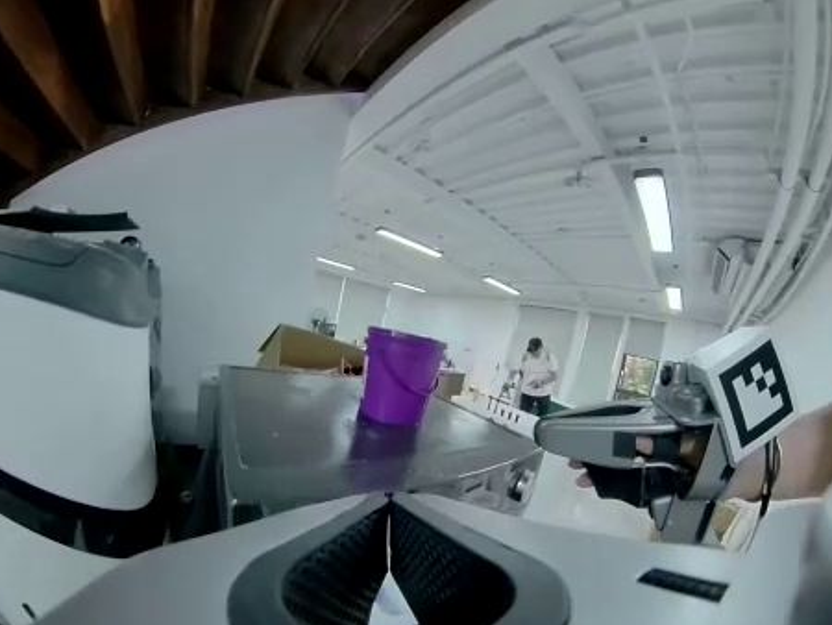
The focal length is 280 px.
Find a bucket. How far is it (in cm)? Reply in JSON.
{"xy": [398, 372], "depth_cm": 49.8}
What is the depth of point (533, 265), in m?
4.21
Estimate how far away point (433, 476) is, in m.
0.34
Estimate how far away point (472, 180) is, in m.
2.46
